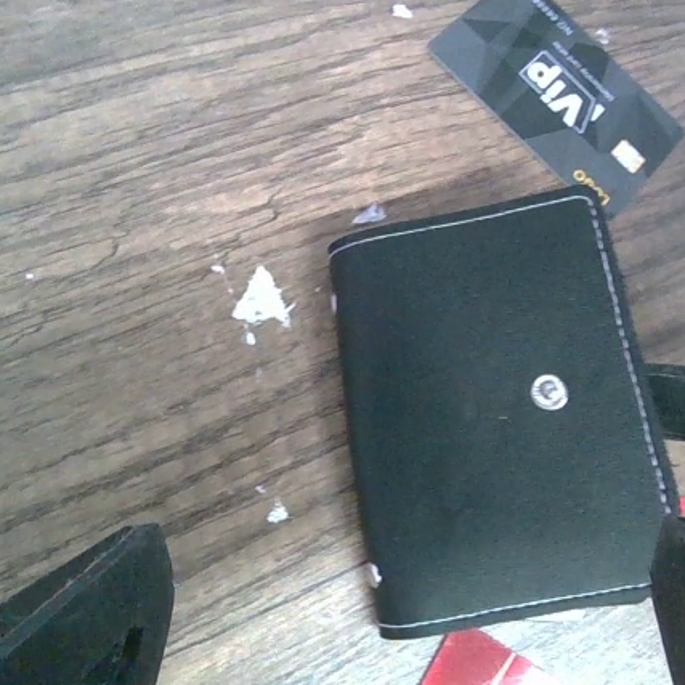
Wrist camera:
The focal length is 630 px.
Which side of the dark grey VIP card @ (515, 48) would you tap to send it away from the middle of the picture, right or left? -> left
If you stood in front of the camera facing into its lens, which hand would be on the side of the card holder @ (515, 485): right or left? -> left
